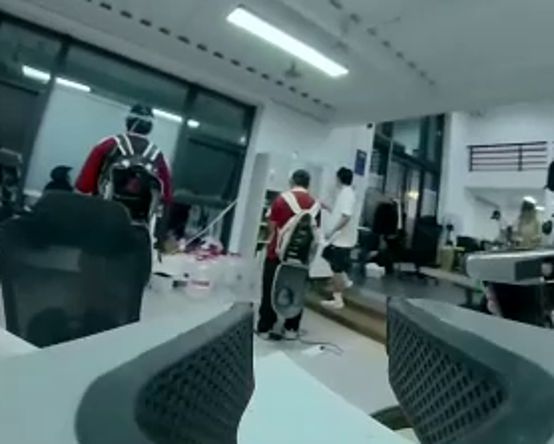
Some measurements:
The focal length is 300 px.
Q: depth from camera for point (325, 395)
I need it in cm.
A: 69.5
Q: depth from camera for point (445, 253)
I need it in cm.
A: 680.4
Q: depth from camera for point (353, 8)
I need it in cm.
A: 207.4
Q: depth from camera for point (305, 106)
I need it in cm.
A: 440.4
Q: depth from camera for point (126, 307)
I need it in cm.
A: 103.6
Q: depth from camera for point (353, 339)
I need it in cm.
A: 296.6
